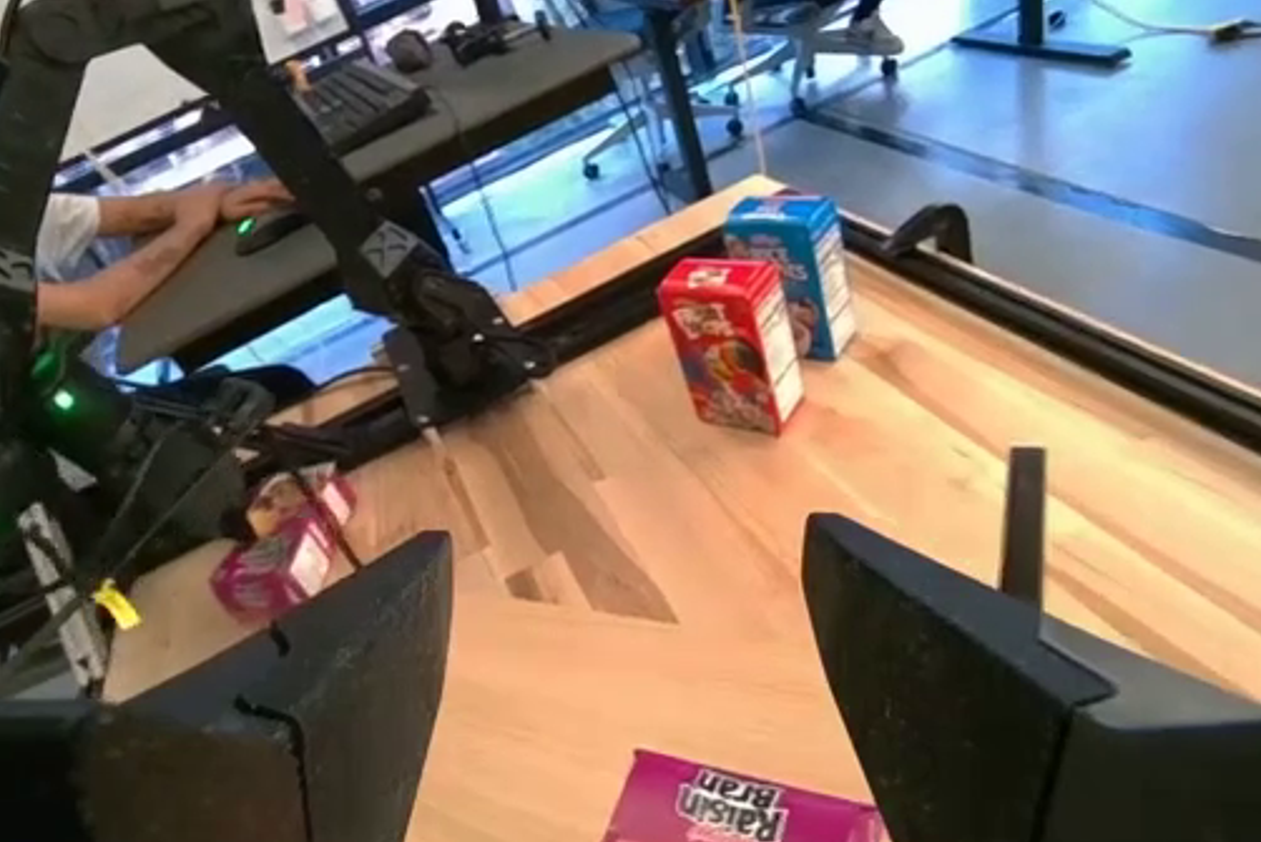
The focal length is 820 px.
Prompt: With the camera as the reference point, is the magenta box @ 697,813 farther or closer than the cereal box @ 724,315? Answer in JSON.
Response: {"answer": "closer"}

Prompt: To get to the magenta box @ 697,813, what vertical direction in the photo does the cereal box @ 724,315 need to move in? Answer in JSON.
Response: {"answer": "down"}

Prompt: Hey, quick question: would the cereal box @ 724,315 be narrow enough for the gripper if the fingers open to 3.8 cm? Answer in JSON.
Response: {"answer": false}

